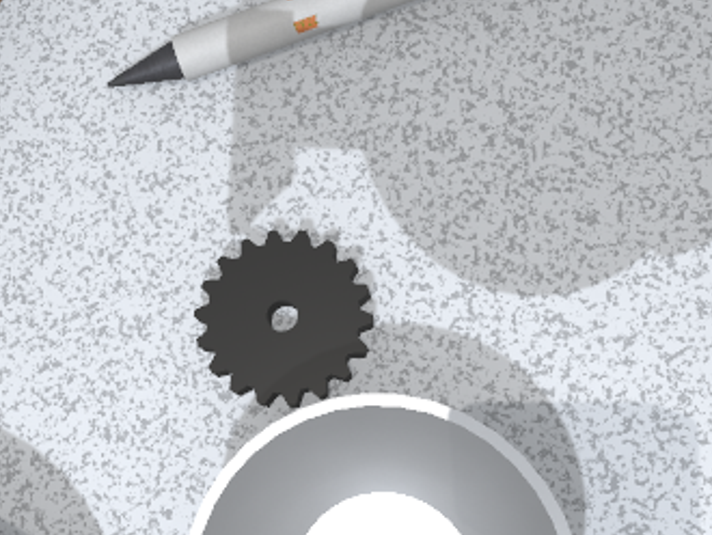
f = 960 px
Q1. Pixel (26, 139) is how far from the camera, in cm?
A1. 29.3 cm

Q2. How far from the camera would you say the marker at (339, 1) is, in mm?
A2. 281 mm

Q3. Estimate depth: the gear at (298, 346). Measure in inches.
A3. 10.3 in

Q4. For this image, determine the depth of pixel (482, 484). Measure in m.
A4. 0.239 m

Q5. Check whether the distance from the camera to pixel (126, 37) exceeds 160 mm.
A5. yes

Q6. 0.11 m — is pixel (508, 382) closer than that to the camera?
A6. no

